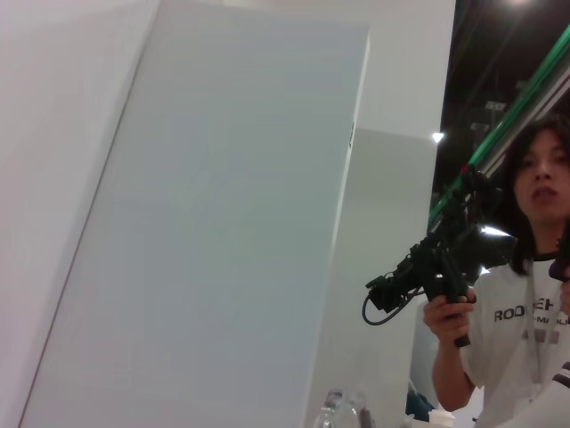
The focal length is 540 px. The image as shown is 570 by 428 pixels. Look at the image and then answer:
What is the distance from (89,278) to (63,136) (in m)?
0.22

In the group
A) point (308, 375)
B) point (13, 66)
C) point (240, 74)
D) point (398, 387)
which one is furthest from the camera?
point (398, 387)

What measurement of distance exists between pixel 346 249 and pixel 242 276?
1159mm

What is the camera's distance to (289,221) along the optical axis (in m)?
0.86

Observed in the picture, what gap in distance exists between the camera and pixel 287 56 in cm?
95.2

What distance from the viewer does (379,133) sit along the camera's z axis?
2.10 metres

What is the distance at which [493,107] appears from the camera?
5.13m

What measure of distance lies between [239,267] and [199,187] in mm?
149

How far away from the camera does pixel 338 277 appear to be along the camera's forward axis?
192.6cm

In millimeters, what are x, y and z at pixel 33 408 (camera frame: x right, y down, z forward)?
(-348, 273, 777)

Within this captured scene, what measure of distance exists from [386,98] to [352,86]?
1.27m

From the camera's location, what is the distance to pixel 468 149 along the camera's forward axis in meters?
5.57

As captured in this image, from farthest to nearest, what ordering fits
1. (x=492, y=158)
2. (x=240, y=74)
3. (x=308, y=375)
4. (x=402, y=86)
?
(x=492, y=158)
(x=402, y=86)
(x=240, y=74)
(x=308, y=375)

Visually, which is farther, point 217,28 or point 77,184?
point 217,28

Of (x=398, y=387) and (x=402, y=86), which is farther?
(x=402, y=86)

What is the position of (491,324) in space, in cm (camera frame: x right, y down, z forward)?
(47.1, 23.9, 121.6)

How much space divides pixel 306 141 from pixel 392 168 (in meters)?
1.21

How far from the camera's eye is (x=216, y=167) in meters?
0.89

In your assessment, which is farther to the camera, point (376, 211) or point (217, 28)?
point (376, 211)

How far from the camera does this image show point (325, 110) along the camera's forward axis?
923 mm

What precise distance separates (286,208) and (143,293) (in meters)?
0.26

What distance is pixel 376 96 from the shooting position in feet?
7.07

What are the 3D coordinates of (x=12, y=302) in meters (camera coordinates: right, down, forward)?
(-0.341, 0.111, 0.702)
